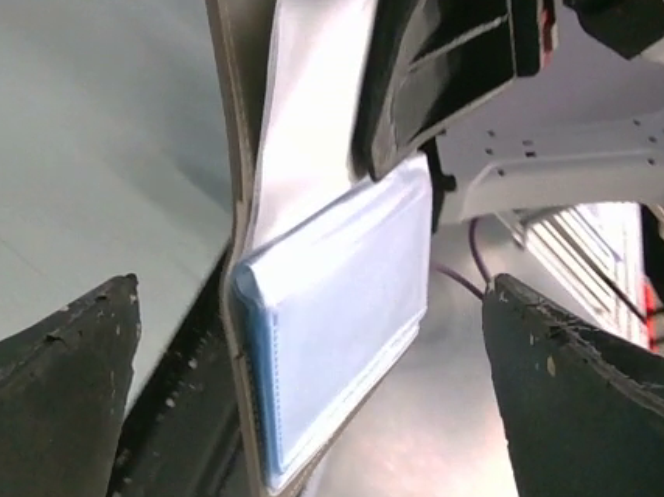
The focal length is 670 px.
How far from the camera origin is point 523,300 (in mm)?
125

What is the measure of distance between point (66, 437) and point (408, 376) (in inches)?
20.34

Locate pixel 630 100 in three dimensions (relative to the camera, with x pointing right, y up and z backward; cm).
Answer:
(33.1, 16.5, -73.8)

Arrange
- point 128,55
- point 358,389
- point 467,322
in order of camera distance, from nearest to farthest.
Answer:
point 358,389 → point 128,55 → point 467,322

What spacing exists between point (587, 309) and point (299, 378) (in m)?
0.795

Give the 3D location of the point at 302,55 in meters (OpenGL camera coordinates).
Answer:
(-0.007, 0.044, -0.149)

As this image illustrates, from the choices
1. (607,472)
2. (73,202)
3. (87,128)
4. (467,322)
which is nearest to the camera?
(607,472)

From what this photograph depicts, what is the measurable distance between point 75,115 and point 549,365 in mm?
445

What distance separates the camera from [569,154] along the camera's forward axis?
47.6 centimetres

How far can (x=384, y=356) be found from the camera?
21.7 cm

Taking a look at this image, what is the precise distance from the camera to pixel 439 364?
0.640 meters

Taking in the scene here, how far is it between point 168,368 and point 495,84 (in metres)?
0.311

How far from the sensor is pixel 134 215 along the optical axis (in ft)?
1.573

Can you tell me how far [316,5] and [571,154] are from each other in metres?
0.369

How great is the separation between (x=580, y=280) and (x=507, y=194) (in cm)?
48.7

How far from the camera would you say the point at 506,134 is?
49.1 cm

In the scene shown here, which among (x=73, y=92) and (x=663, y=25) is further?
(x=73, y=92)

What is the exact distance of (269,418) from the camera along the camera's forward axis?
0.560ft

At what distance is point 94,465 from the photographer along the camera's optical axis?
0.395ft

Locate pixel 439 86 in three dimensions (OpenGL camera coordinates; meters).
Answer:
(0.035, 0.053, -0.216)

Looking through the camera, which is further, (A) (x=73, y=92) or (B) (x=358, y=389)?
(A) (x=73, y=92)

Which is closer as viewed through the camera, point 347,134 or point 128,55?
point 347,134

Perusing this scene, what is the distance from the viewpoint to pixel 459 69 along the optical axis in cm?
22.4
